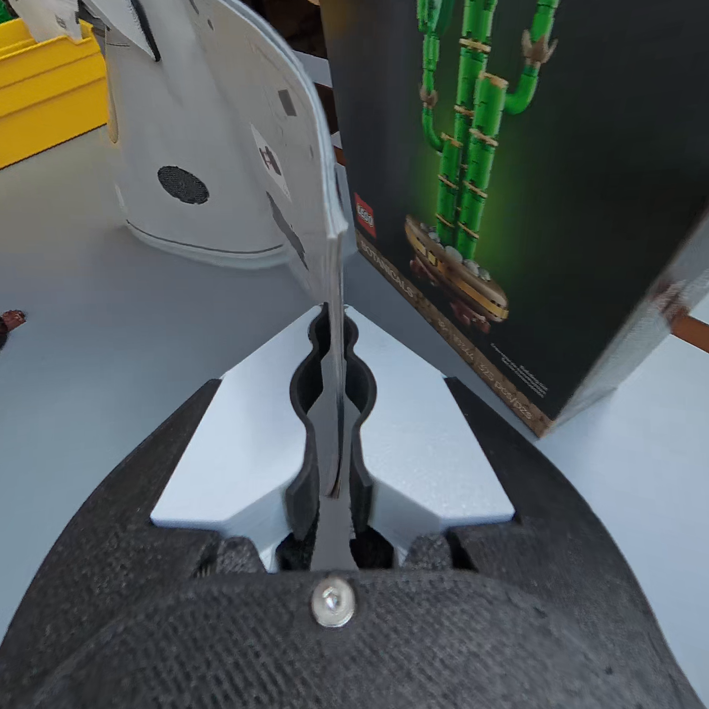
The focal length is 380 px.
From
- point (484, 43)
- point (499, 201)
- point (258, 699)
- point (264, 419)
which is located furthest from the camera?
point (499, 201)

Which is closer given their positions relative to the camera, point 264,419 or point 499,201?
point 264,419

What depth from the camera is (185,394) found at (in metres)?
0.245

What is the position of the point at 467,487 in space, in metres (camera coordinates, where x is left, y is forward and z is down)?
(-0.020, 0.071, 0.024)

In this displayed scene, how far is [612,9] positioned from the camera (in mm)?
81

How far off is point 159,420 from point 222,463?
19.1 centimetres

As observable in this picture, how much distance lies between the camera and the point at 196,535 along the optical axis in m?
0.062

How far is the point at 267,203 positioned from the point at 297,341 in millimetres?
161

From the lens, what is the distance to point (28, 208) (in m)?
0.405

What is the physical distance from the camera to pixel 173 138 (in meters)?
0.226

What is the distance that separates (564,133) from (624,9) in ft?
0.099

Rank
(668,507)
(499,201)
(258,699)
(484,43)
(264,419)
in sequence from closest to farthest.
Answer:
1. (258,699)
2. (264,419)
3. (484,43)
4. (499,201)
5. (668,507)

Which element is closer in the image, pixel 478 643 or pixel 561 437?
pixel 478 643

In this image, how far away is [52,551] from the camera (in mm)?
59

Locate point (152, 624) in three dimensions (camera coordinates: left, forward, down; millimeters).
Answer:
(26, 49, 34)

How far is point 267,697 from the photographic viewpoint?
0.143 feet

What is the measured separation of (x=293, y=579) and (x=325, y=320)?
81 mm

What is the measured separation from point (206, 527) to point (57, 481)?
0.730 feet

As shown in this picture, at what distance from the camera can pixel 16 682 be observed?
4.6 centimetres

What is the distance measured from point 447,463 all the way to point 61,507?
0.781 feet

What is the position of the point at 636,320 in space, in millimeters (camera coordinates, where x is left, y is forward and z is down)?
(-89, 123, -11)

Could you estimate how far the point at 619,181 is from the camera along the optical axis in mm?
102

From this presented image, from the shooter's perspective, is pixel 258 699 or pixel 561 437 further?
pixel 561 437
